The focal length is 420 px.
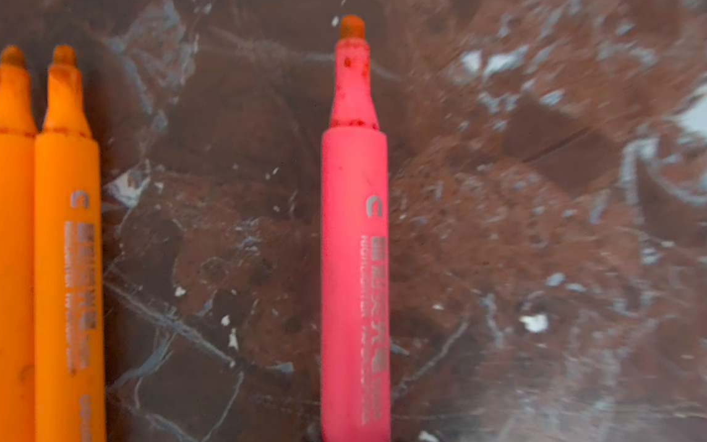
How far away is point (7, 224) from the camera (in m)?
0.11

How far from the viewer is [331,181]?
91mm

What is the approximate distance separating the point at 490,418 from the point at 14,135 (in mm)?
149

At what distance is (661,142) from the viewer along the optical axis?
0.391 feet

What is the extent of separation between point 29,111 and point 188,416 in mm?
94

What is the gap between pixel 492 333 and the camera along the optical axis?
0.12 meters

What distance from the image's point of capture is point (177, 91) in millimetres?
127

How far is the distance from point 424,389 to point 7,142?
13.0 cm

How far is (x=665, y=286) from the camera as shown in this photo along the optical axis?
115mm

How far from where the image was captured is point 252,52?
12.7 centimetres

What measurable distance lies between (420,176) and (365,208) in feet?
0.12

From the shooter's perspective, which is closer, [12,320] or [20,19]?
[12,320]

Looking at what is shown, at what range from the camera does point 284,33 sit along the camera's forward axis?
12.7cm

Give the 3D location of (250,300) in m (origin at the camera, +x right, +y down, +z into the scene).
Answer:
(-0.029, 0.021, 0.120)

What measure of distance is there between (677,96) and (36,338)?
0.613ft

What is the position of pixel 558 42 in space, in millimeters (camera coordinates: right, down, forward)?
(61, -49, 123)

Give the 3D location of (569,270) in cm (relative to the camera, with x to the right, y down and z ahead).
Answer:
(6.2, 1.3, 11.7)

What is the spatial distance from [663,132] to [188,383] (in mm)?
152

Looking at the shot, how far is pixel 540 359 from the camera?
0.12 metres
